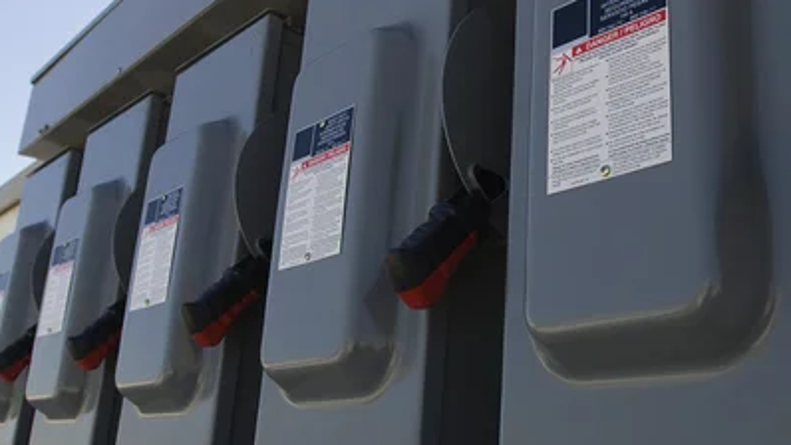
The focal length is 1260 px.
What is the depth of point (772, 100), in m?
0.988
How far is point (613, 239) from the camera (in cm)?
102.0
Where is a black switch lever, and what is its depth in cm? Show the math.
Location: (444, 241)
Edge pixels: (400, 296), (495, 173)
Apparent span = √((495 − 400)² + (296 − 173)²) = 155 px
Physical span ≈ 14.6 cm
Depth = focal length × physical span ÷ apparent span = 1260 × 14.6 ÷ 155 = 118.7 cm
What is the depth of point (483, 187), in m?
1.238
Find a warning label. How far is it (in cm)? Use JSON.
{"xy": [611, 82], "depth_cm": 106.8}
